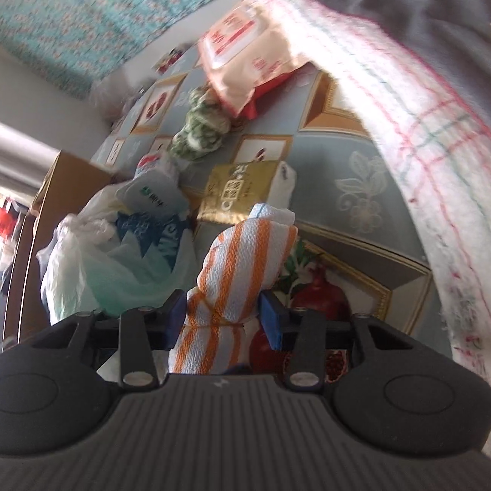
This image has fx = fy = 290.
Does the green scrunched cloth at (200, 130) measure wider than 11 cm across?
Nope

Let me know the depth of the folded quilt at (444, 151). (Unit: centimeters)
9.4 cm

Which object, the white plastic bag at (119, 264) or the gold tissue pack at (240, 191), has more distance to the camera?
The white plastic bag

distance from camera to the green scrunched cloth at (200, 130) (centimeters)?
27.9 cm

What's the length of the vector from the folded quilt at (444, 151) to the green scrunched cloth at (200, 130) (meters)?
0.231 m

